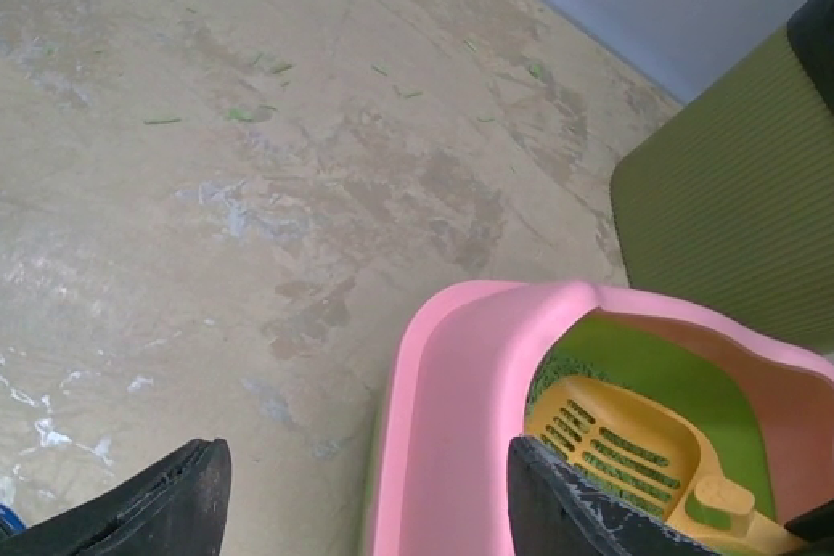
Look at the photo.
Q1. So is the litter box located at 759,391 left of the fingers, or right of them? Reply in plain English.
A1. Right, judging by the image.

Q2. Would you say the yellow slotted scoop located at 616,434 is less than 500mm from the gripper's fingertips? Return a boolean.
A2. True

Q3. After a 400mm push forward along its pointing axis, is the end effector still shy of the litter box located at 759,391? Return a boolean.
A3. False

